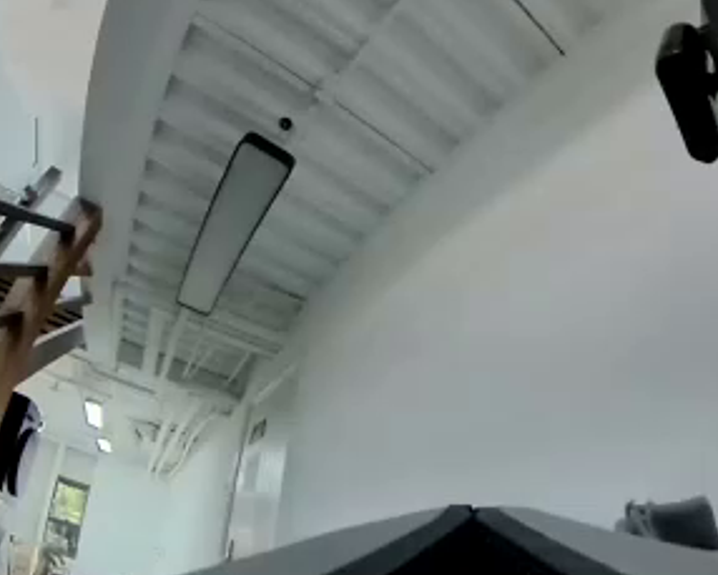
Which is closer to where the photo was taken from, the spot at (601, 217) or the spot at (194, 375)?
=> The spot at (601, 217)
Figure out whether the spot at (523, 119) or the spot at (151, 310) is nearer the camera.
=> The spot at (523, 119)
Between the spot at (417, 1) and the spot at (530, 234), which is further from where the shot was taken?
=> The spot at (417, 1)
